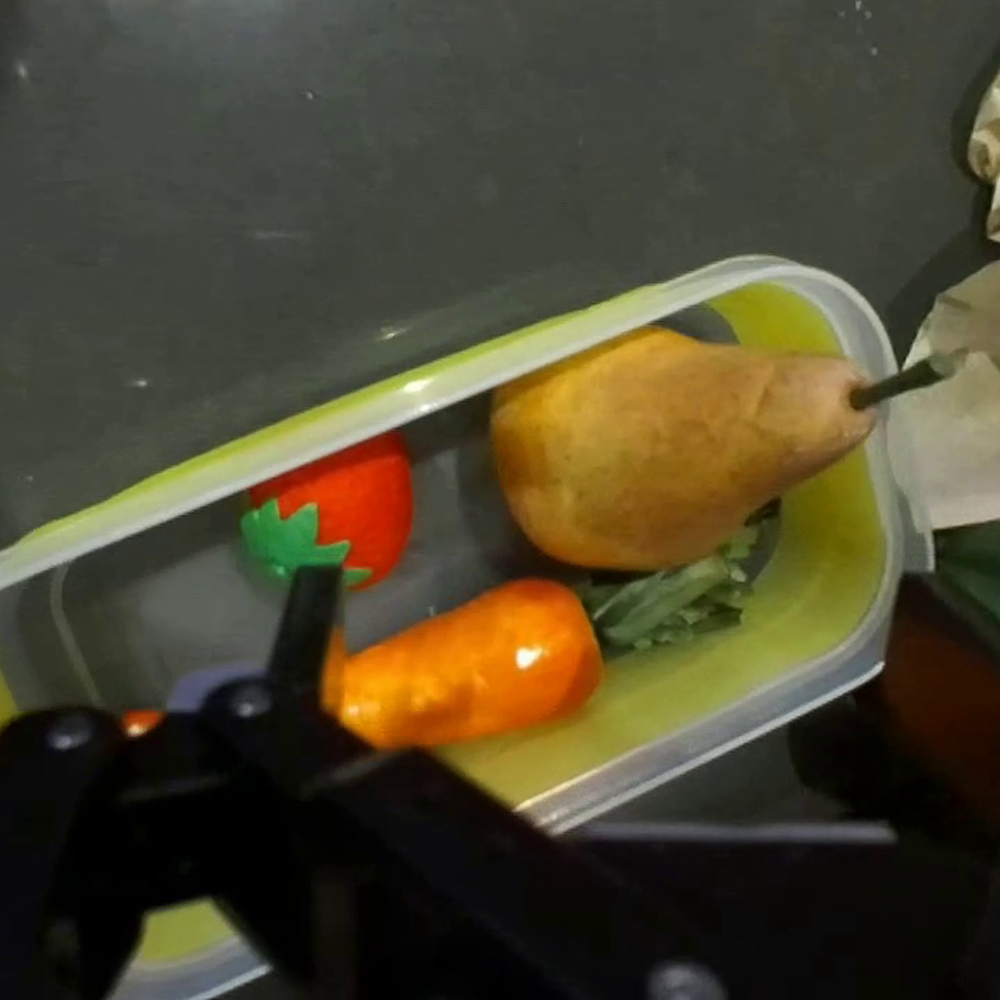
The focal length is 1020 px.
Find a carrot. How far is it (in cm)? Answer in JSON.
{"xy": [485, 671], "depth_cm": 26.2}
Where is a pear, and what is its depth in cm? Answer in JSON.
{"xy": [652, 435], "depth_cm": 22.4}
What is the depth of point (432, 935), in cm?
8.2
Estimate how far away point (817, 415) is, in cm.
20.4
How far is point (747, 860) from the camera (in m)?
0.093
